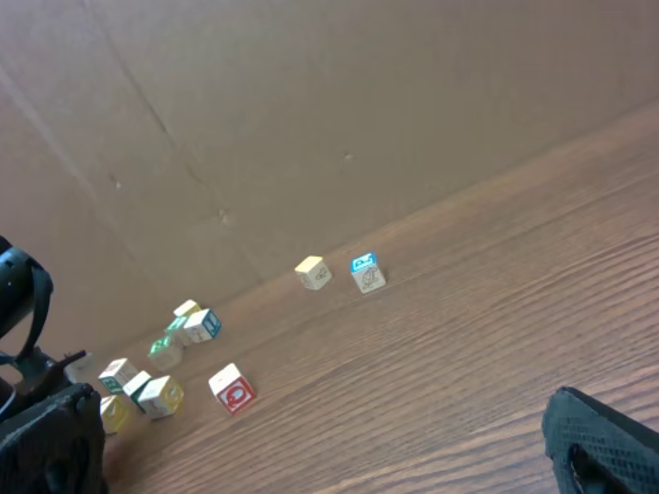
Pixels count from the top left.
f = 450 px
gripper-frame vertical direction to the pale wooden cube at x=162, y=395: down
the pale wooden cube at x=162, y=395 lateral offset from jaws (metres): left by 0.183
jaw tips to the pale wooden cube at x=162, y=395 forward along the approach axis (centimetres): 28.6
